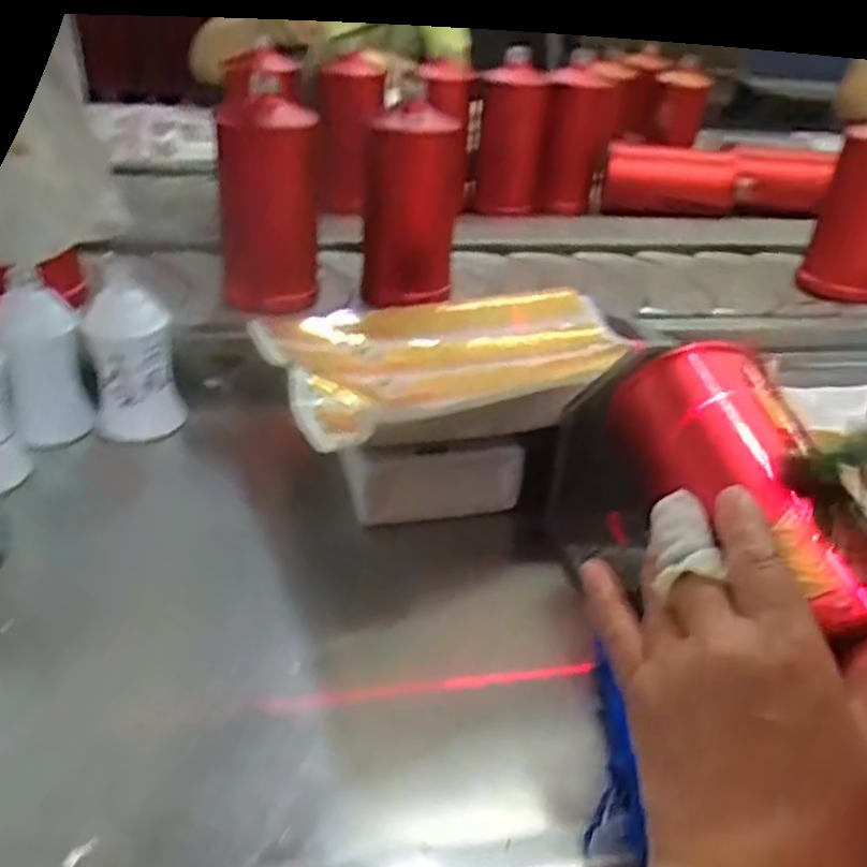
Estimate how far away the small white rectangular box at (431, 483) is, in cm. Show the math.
Edges: (347, 486), (523, 476)
Real size ≈ 11.0 cm
Apparent size = sqrt((523 - 347)^2 + (486 - 476)^2) = 176 px
Focal length ≈ 770 px
Depth = focal length * real size / apparent size = 770 * 11.0 / 176 = 48.1 cm
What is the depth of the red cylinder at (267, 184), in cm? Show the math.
Edges: (256, 54), (256, 312)
Real size ≈ 22.1 cm
Apparent size = 312 - 54 = 258 px
Depth = focal length * real size / apparent size = 770 * 22.1 / 258 = 66.0 cm
